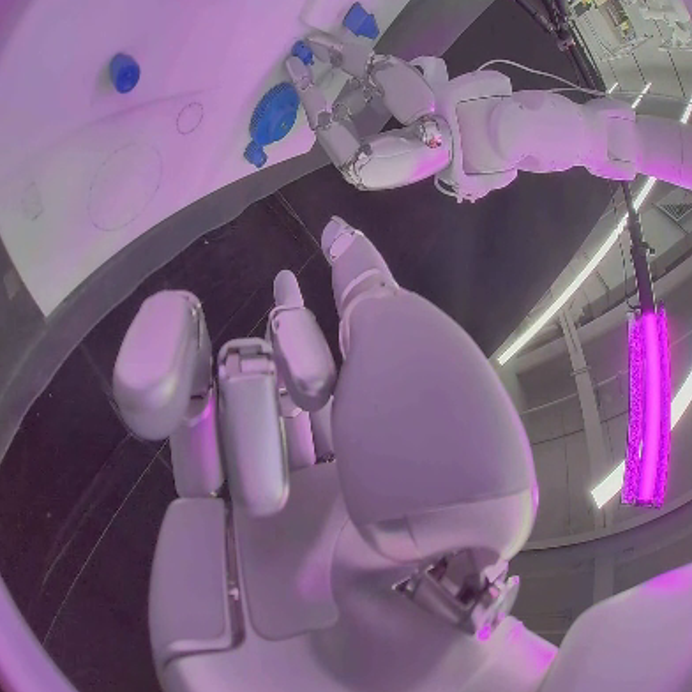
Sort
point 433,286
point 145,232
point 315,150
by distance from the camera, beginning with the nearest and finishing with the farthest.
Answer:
point 145,232 → point 315,150 → point 433,286

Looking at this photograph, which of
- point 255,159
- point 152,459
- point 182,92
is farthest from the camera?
point 152,459

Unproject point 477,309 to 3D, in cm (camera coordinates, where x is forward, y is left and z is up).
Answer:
(96.2, -58.6, 12.1)

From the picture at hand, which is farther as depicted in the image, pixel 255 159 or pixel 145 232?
pixel 255 159

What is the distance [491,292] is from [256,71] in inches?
40.77

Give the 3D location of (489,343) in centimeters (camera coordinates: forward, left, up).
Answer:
(103.9, -69.9, -0.1)

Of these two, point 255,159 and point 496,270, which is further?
point 496,270

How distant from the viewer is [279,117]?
0.188 metres

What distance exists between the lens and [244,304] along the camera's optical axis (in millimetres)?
726

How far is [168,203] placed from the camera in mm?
171

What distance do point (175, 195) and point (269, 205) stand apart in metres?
0.695

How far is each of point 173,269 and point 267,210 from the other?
14.59 inches

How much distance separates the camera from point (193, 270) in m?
0.614

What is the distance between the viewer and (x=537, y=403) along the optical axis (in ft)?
7.649

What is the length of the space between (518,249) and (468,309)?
304mm

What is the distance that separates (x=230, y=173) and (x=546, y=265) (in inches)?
43.69

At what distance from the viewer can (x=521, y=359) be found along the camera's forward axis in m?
2.638

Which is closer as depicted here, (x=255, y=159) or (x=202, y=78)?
(x=202, y=78)

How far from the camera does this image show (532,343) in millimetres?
2513

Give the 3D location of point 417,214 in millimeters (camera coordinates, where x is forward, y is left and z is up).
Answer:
(784, -258, 379)

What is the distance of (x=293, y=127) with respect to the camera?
258 mm

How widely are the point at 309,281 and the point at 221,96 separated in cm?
75.4

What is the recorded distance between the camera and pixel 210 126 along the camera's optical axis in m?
0.147
